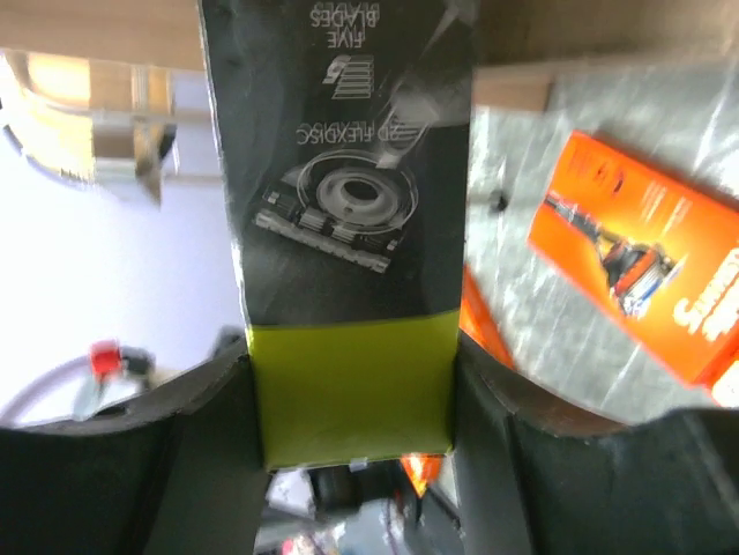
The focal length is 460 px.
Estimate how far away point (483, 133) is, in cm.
49.5
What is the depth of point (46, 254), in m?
0.775
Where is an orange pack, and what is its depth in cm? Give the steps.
Position in the image: (644, 243)
Opposite edges: (622, 326), (699, 193)
Size in pixels = √((699 − 622)² + (326 − 193)²) = 154 px
Actual size ≈ 9.9 cm
Distance from the camera = focal length × actual size ÷ size in pixels = 460 × 9.9 ÷ 154 = 29.6 cm
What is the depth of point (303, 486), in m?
0.681
